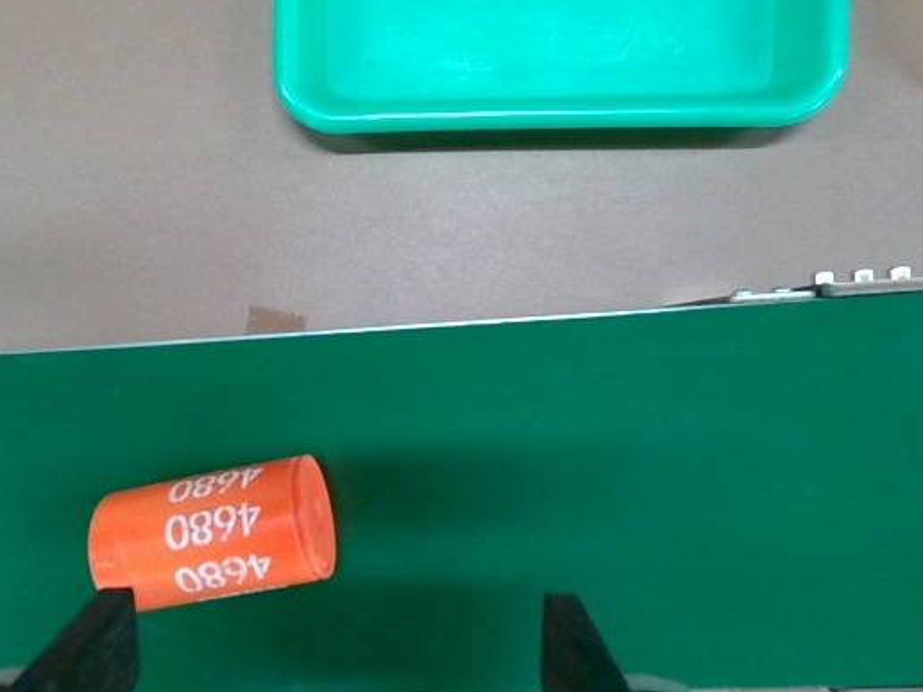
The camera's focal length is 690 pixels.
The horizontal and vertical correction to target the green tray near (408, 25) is 2.1 cm right and 20.0 cm up.
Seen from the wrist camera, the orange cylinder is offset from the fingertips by 3.8 cm left.
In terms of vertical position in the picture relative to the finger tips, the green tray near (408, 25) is further up.
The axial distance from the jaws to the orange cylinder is 6.2 cm.
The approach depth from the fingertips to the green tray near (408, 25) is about 19.5 cm.
